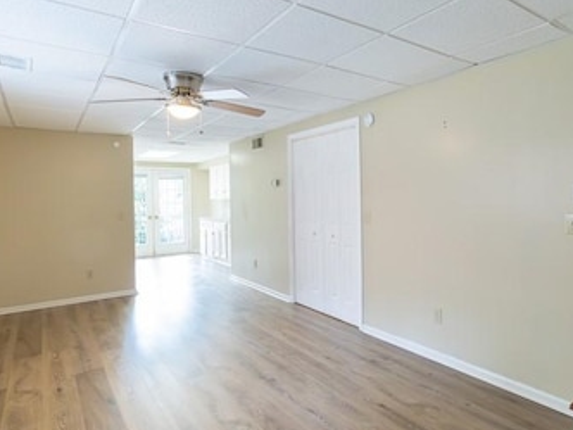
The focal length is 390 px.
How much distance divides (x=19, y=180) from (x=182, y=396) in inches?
156

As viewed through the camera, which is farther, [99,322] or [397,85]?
[99,322]

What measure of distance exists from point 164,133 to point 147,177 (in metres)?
3.88

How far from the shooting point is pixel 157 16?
208 cm

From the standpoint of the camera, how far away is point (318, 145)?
4.65 m

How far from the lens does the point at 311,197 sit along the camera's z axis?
4842mm

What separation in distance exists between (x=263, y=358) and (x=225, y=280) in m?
3.40

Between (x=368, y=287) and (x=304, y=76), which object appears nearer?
(x=304, y=76)

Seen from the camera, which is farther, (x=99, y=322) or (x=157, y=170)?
(x=157, y=170)

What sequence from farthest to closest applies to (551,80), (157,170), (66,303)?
1. (157,170)
2. (66,303)
3. (551,80)

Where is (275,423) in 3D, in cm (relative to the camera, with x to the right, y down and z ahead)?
(-4, 127, 244)

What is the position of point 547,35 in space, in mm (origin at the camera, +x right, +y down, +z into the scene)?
(1612, -1102, 2176)

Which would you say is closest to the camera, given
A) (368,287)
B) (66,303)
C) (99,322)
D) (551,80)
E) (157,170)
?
(551,80)

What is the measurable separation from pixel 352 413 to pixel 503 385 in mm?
1148

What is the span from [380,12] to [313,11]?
14.0 inches

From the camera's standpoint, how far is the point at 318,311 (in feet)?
15.7

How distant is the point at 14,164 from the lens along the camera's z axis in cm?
526

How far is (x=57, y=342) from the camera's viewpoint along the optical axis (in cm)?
409

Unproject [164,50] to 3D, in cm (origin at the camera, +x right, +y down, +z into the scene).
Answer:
(-75, -105, 255)

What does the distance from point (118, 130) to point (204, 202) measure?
472 centimetres

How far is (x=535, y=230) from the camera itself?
8.09ft

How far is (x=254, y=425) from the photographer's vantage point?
7.99 feet

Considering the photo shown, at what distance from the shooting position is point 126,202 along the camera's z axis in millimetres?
6010
